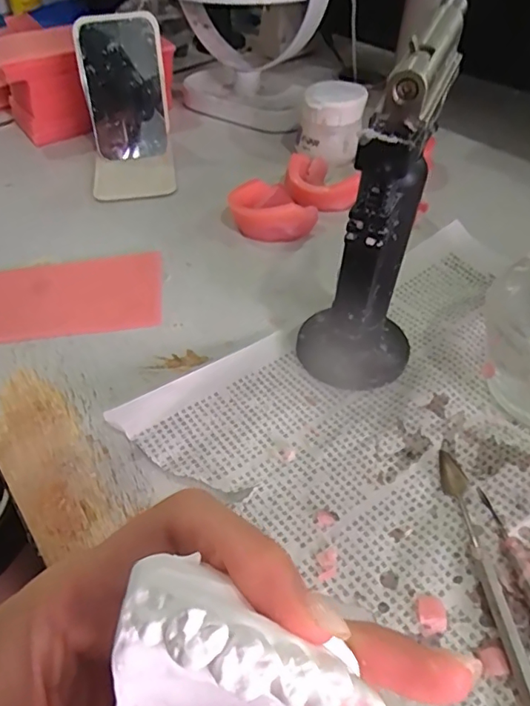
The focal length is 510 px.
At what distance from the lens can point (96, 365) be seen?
0.284m

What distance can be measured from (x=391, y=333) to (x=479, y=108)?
39.7 cm

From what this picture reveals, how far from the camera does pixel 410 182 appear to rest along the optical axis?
0.224m

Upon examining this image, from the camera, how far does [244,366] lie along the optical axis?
28.3 cm

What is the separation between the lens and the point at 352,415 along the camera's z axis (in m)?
0.266

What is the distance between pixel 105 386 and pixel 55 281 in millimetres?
88

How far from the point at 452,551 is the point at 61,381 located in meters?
0.212

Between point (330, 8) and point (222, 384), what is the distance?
406 mm

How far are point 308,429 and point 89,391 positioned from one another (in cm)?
12.1

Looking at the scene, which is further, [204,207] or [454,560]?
[204,207]

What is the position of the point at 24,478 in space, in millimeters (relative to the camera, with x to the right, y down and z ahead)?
(-117, 61, 231)

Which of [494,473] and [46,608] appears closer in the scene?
[46,608]

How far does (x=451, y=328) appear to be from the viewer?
1.034 ft

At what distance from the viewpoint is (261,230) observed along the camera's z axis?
38.0 centimetres

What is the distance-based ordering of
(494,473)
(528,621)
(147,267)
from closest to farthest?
(528,621)
(494,473)
(147,267)

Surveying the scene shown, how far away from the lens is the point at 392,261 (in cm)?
24.6

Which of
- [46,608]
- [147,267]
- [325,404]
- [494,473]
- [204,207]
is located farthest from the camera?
[204,207]

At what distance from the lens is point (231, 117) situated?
523 millimetres

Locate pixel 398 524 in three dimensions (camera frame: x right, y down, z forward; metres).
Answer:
(0.058, 0.076, 0.223)

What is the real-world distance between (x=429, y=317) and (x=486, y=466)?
11.0 centimetres

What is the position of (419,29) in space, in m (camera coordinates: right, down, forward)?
(0.149, -0.316, 0.556)

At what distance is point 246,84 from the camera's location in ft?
1.786

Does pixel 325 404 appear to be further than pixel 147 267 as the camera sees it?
No
